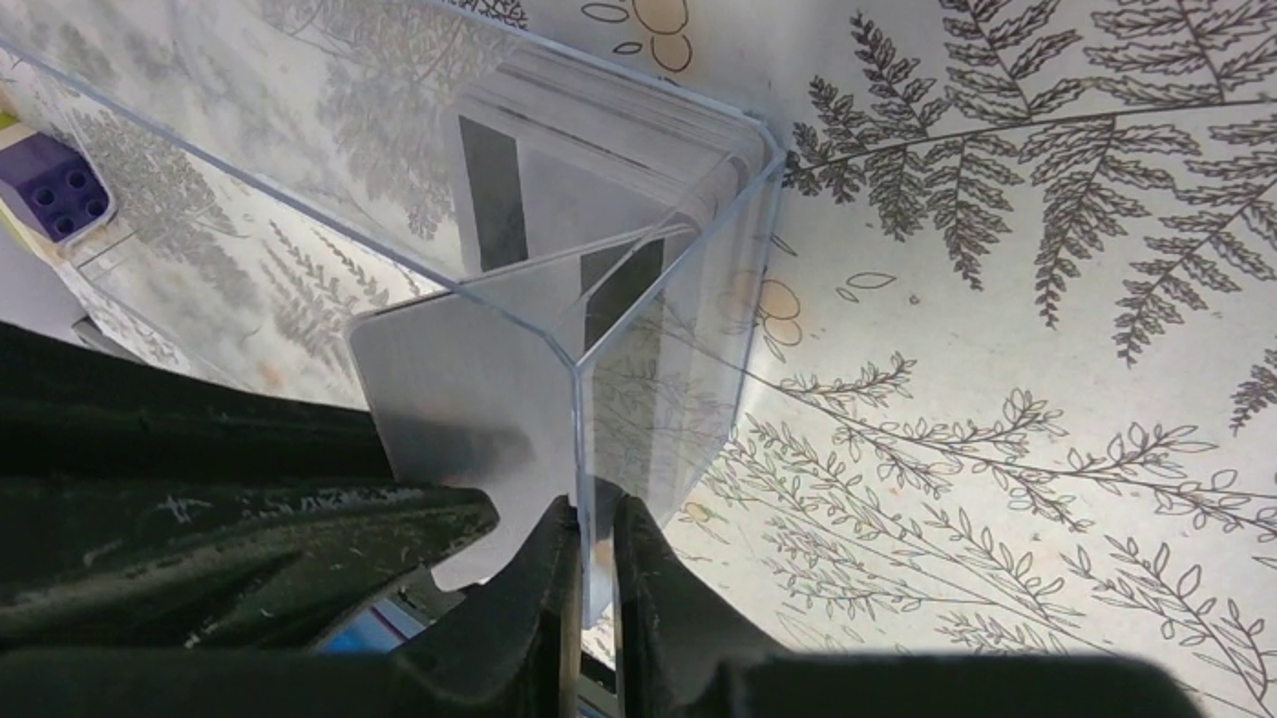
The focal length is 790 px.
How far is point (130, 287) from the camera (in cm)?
48.0
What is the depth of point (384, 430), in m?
0.137
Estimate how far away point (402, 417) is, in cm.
13.5
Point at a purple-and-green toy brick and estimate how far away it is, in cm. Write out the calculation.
Position in the image: (44, 181)
Edges: (19, 143), (77, 231)
Span in the image = √((77 - 19)² + (231 - 143)²) = 105 px
Physical span ≈ 4.8 cm
Depth = focal length × physical span / span in the image = 790 × 4.8 / 105 = 36.1 cm
